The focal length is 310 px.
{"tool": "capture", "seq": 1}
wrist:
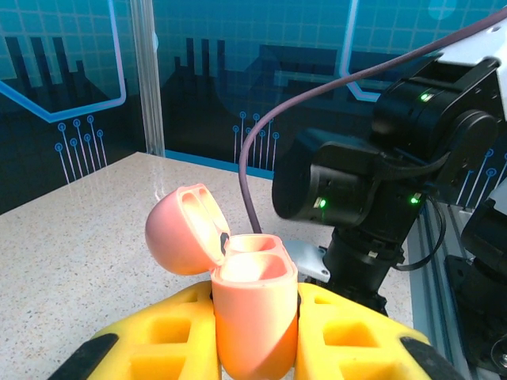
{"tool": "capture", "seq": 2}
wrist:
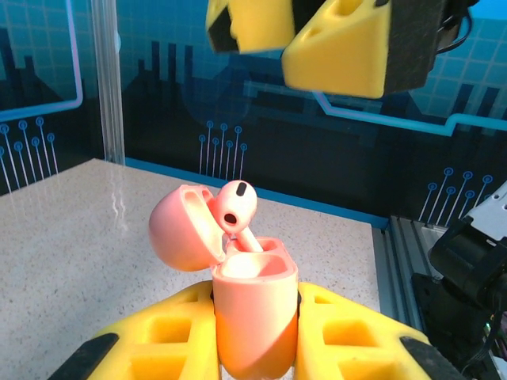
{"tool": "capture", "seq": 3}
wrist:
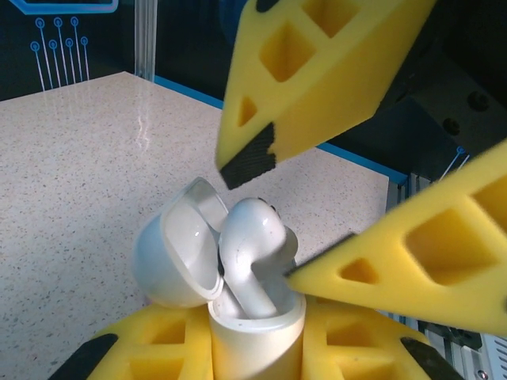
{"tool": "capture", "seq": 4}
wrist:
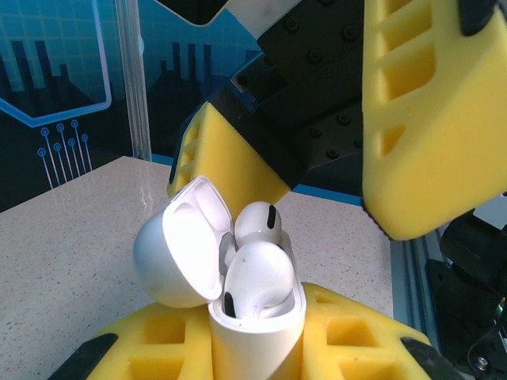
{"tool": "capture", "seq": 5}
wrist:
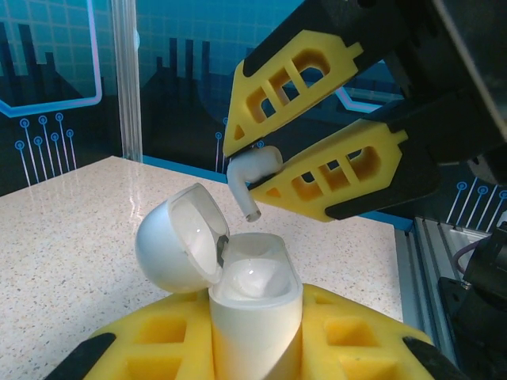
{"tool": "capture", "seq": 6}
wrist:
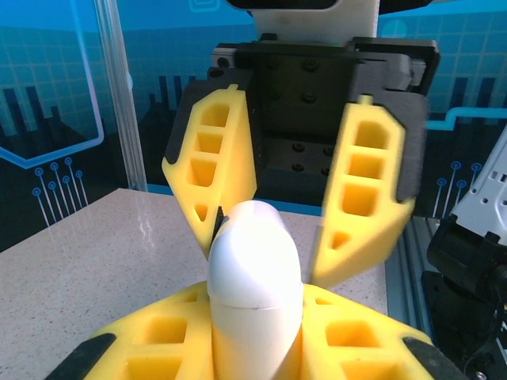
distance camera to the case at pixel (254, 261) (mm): 62
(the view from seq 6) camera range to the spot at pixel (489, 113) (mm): 574
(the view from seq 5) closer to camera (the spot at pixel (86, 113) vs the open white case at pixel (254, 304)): open white case at pixel (254, 304)
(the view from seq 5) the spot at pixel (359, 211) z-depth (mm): 107
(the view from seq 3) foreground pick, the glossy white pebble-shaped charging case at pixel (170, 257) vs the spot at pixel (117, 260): glossy white pebble-shaped charging case at pixel (170, 257)
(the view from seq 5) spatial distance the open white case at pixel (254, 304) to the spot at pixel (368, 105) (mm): 627
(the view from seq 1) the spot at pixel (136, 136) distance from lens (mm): 850
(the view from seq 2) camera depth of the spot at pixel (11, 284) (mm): 398
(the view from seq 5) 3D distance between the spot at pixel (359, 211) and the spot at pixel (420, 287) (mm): 447
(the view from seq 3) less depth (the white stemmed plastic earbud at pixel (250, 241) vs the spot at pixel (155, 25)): white stemmed plastic earbud at pixel (250, 241)
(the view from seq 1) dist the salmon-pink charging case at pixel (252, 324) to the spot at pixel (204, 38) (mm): 781
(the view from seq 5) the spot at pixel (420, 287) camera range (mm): 469
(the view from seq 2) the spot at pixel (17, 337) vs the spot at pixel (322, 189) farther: spot at pixel (322, 189)
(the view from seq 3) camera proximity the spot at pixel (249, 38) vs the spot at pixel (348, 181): spot at pixel (249, 38)
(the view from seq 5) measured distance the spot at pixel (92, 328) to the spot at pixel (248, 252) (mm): 324
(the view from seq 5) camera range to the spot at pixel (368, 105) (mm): 613
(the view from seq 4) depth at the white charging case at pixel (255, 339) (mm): 57
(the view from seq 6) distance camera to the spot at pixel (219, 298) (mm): 63
